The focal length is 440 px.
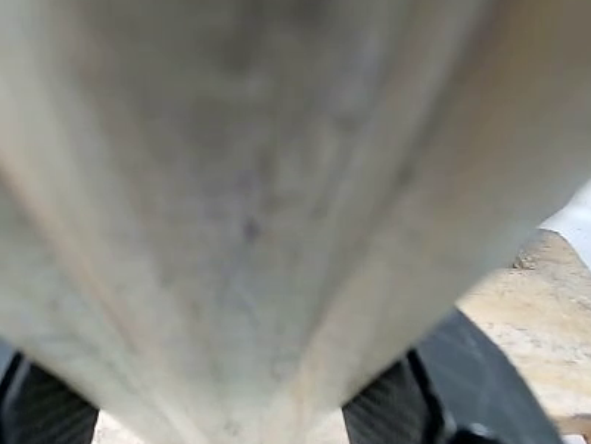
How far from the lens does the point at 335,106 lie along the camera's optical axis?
0.040 meters

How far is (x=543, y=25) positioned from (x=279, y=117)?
2.2 cm

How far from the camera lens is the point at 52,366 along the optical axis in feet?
0.199

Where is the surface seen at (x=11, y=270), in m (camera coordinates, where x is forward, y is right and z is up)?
(0.048, -0.033, -0.006)

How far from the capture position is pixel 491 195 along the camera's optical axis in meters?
0.047

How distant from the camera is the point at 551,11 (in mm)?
37

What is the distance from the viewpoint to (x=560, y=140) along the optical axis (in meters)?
0.044

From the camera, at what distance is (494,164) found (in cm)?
4.4

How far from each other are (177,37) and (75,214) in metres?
0.022

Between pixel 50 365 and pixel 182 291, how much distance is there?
26 millimetres

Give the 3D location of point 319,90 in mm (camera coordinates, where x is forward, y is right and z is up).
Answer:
(39, 2, 11)

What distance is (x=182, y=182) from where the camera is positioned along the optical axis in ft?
0.139

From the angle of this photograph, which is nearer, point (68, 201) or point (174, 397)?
point (68, 201)

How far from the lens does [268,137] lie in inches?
1.60

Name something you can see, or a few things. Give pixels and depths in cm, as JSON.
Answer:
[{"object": "leaning leg", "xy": [235, 121], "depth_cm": 3.9}]

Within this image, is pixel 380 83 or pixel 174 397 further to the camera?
pixel 174 397

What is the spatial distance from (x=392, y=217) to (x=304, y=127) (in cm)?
1.4
